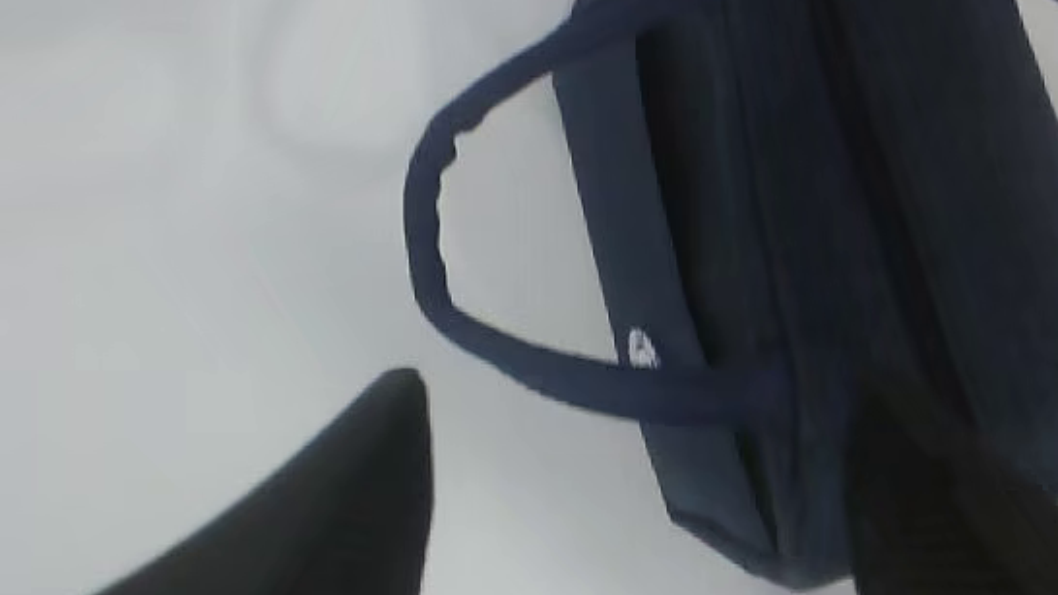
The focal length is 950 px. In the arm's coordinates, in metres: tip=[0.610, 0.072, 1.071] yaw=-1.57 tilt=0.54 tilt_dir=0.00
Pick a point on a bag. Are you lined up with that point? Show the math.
Bag: pixel (828, 185)
Where the gripper would land: (627, 388)
Error right in the picture ≈ 0.057 m
Error up in the picture ≈ 0.059 m
Picture right, in the arm's axes = (cos(yaw), sin(yaw)) = (cos(-1.57), sin(-1.57)) = (0.001, -1.000)
Picture up, in the arm's axes = (-sin(yaw), cos(yaw)) = (1.000, 0.001)
Move = error right × picture right + error up × picture up = 0.057 × (0.001, -1.000) + 0.059 × (1.000, 0.001) = (0.059, -0.057) m
Goal = tip + move = (0.610, 0.072) + (0.059, -0.057) = (0.669, 0.015) m
Distance to move = √(0.059² + (-0.057)²) = 0.082 m
Lined up (within 0.02 m)? 0.082 ≥ 0.02, so no
